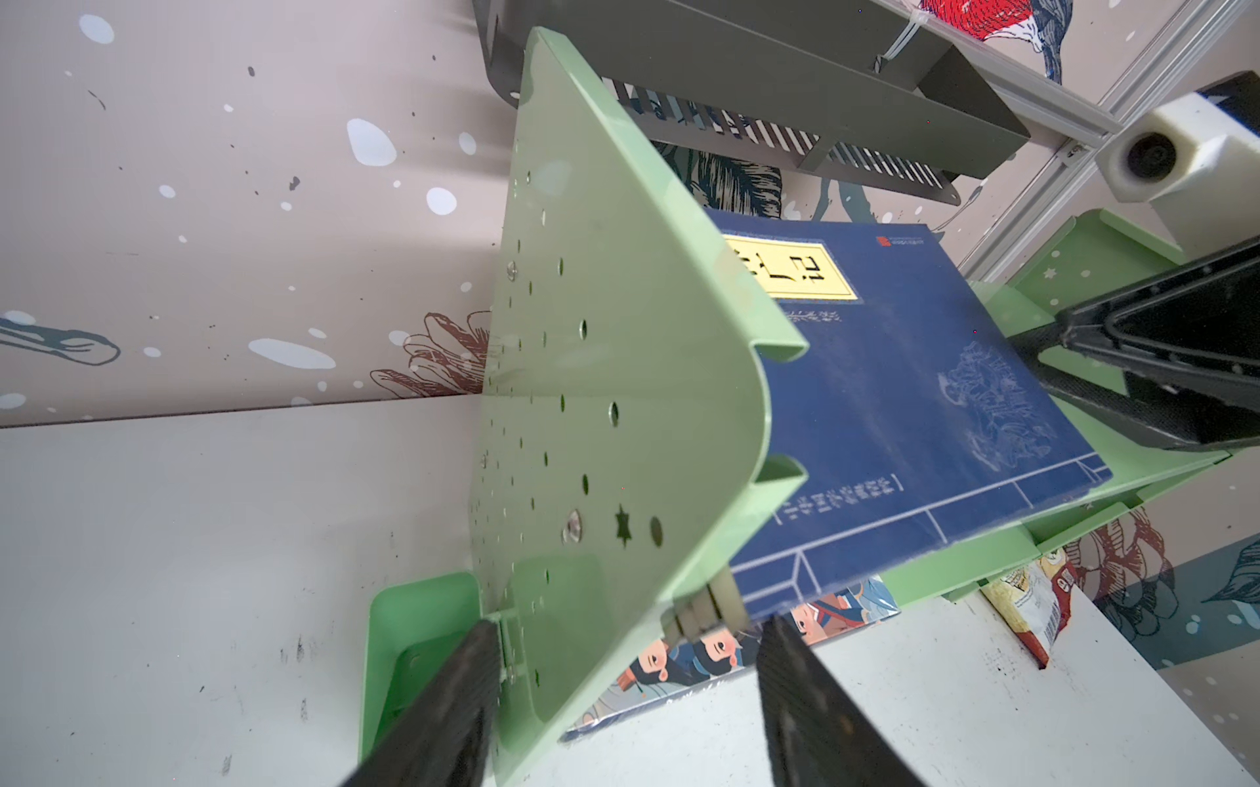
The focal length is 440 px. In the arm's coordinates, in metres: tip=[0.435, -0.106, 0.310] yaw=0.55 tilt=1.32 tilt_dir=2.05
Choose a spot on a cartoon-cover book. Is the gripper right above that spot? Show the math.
Cartoon-cover book: pixel (667, 673)
Going straight down, the gripper lands: below the image
Offset right in the image ~ 0.065 m
Offset up in the image ~ 0.042 m
Image right, in the arm's axes = (cos(yaw), sin(yaw)) = (cos(0.55), sin(0.55)) = (0.853, 0.523)
Image up, in the arm's axes = (-sin(yaw), cos(yaw)) = (-0.523, 0.853)
Move = offset right * image right + offset up * image up = 0.065 * (0.853, 0.523) + 0.042 * (-0.523, 0.853) = (0.033, 0.070) m
Goal = tip + move = (0.435, -0.106) + (0.033, 0.070) = (0.468, -0.036) m
Length of the move = sqrt(0.033**2 + 0.070**2) = 0.077 m
Lined up (within 0.02 m)? 0.077 >= 0.02, so no
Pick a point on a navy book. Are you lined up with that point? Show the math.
Navy book: pixel (934, 444)
Going straight down, the gripper lands: below the image
Offset right in the image ~ 0.112 m
Offset up in the image ~ 0.068 m
Image right, in the arm's axes = (cos(yaw), sin(yaw)) = (cos(0.55), sin(0.55)) = (0.853, 0.523)
Image up, in the arm's axes = (-sin(yaw), cos(yaw)) = (-0.523, 0.853)
Move = offset right * image right + offset up * image up = 0.112 * (0.853, 0.523) + 0.068 * (-0.523, 0.853) = (0.060, 0.117) m
Goal = tip + move = (0.435, -0.106) + (0.060, 0.117) = (0.495, 0.011) m
Length of the move = sqrt(0.060**2 + 0.117**2) = 0.131 m
Lined up (within 0.02 m)? 0.131 >= 0.02, so no
